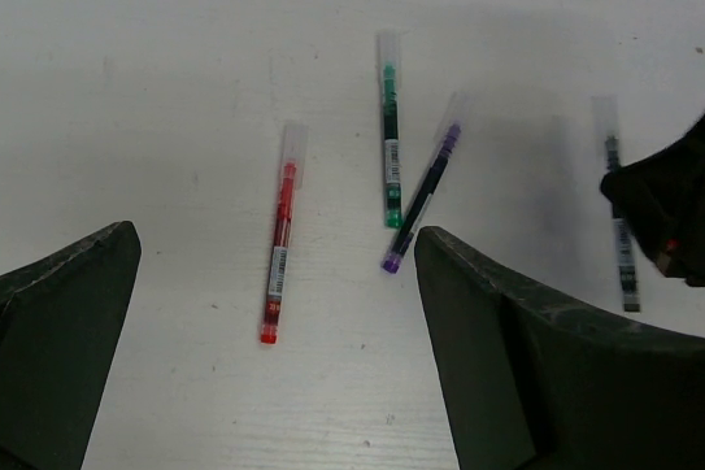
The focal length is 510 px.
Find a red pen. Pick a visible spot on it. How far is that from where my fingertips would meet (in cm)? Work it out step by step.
Where the fingertips would meet: pixel (274, 236), depth ≈ 14.9 cm
Red pen: pixel (295, 138), depth ≈ 34.2 cm
Ahead = object depth - fingertip depth = 34.2 - 14.9 = 19.3 cm
Right of the fingertips ≈ 0.7 cm
Down from the fingertips ≈ -4.4 cm
Distance = sqrt(ahead^2 + right^2 + down^2) = sqrt(19.3^2 + 0.7^2 + (-4.4)^2) = 19.8 cm
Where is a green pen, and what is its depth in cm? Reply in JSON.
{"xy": [387, 38], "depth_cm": 36.9}
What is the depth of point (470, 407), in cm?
10.4
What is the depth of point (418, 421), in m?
0.309
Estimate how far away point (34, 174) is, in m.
0.315
